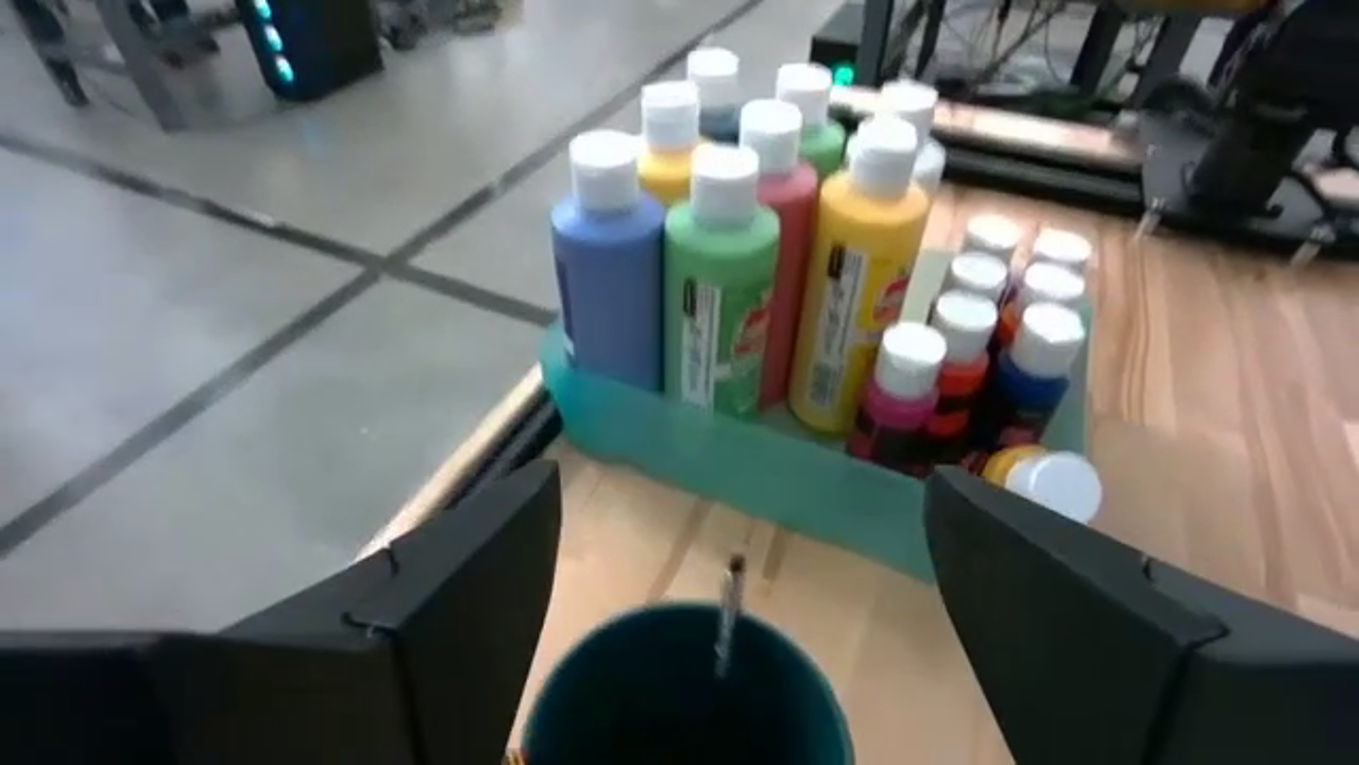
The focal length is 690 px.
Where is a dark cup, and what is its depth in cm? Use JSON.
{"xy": [633, 708], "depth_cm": 20.4}
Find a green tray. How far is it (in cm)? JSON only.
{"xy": [757, 466], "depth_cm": 31.7}
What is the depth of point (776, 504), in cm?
33.2
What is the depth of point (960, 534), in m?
0.094
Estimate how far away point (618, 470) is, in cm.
36.8
